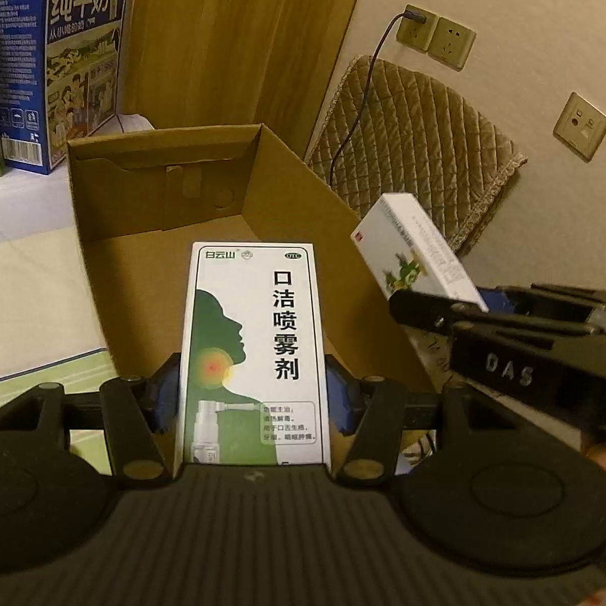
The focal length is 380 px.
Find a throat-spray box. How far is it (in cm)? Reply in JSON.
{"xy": [254, 403], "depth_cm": 10.9}
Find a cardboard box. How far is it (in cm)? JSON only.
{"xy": [57, 27], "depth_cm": 33.4}
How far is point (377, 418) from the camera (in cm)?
7.9
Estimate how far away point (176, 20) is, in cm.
53.2
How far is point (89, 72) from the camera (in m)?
0.457
